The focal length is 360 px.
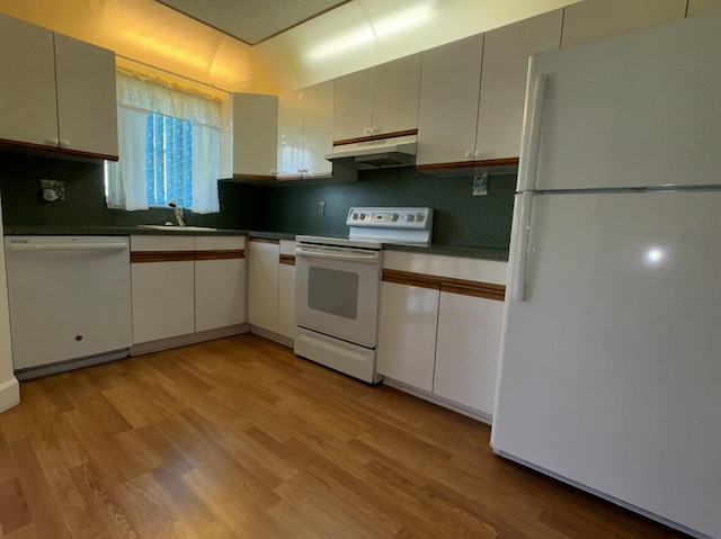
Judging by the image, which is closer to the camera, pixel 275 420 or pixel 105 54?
pixel 275 420

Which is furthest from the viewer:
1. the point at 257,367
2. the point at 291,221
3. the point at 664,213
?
the point at 291,221

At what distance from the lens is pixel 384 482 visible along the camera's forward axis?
1.39m

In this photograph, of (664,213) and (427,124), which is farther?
(427,124)

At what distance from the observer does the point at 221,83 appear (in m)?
3.20

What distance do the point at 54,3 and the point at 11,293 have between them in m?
1.85

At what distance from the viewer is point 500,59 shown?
187 cm

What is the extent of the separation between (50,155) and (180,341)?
1.53 metres

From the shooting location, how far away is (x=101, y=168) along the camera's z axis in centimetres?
269

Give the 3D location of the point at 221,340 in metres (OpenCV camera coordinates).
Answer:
(-1.15, 0.58, 2.95)

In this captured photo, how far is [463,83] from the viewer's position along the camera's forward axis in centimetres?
201

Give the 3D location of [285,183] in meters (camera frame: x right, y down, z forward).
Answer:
(-0.73, -0.83, 3.48)

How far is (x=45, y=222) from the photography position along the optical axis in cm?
248

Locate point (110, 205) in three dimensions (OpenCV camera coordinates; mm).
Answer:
(-1909, -491, 2744)

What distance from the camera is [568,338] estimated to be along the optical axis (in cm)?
131

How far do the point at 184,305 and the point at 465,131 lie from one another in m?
2.28

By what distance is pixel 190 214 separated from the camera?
10.6 ft

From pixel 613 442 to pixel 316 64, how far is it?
3.12 m

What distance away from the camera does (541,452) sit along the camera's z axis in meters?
1.40

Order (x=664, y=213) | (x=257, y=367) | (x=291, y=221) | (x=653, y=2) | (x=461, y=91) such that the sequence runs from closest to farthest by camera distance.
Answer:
(x=664, y=213), (x=653, y=2), (x=461, y=91), (x=257, y=367), (x=291, y=221)

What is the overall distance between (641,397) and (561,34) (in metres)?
1.61

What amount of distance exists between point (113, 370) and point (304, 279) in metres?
1.33

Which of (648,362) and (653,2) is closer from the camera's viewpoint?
(648,362)
